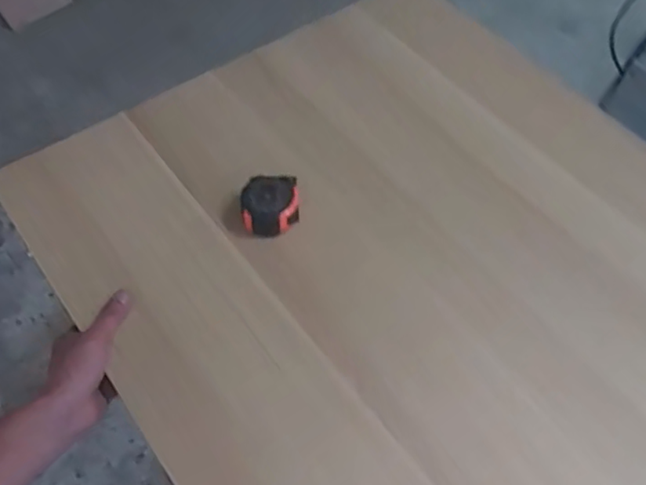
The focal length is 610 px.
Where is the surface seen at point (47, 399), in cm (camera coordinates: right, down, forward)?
(-23.9, 13.6, 52.2)

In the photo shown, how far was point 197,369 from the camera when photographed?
61.8 cm

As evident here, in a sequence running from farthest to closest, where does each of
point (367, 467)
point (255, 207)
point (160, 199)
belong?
point (160, 199) → point (255, 207) → point (367, 467)

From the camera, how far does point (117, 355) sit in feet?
1.947

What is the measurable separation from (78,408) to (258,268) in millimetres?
244

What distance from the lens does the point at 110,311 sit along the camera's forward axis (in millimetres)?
614

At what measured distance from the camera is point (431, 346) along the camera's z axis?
757 mm

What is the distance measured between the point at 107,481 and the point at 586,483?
1.068m

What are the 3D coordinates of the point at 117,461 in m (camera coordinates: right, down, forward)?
(-0.485, 0.518, 1.420)

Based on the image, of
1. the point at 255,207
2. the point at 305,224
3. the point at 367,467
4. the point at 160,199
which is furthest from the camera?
the point at 160,199

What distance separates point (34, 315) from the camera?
1.586 m

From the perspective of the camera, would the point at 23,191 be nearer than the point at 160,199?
Yes

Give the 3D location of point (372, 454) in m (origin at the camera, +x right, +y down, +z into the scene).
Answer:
(0.048, 0.206, 0.591)

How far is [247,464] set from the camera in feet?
1.925

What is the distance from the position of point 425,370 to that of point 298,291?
18.7cm

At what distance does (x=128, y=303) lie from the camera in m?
0.624

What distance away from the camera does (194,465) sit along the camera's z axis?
0.578 m

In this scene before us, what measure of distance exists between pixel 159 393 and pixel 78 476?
3.070 ft

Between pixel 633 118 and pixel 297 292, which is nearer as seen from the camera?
pixel 297 292

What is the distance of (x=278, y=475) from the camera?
0.583 meters

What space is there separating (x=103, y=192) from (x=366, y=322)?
0.367m

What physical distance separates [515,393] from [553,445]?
70 millimetres

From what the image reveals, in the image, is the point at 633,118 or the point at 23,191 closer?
the point at 23,191
